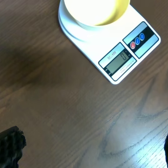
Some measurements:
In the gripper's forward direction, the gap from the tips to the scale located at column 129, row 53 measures 9.9 in.
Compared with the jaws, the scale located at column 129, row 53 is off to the right.
